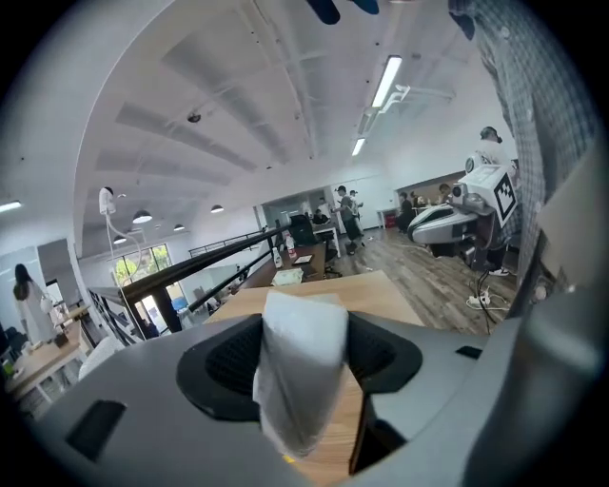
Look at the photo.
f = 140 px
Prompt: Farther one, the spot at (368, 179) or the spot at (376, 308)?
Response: The spot at (368, 179).

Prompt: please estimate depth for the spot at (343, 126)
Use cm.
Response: 331 centimeters.

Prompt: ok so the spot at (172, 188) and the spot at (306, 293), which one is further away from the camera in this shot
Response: The farther one is the spot at (172, 188).

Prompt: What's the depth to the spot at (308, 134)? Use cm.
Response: Estimated at 334 centimeters.

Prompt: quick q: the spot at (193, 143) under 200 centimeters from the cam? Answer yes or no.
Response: No

